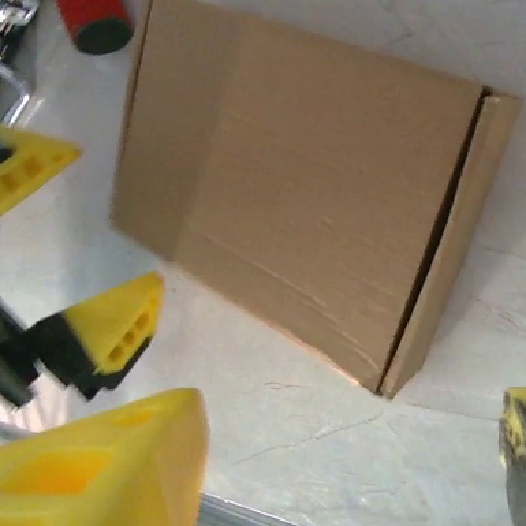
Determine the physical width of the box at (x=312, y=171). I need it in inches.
5 inches
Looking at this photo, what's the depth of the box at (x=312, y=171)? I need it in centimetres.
23 centimetres
